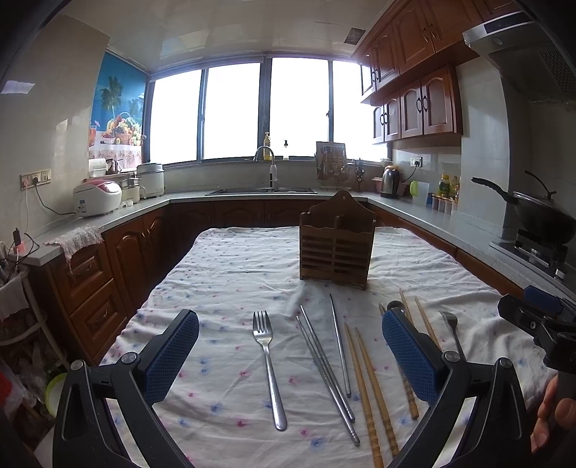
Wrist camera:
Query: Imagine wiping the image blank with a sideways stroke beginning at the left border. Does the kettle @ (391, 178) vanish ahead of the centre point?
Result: no
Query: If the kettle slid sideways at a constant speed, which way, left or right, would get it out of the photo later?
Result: left
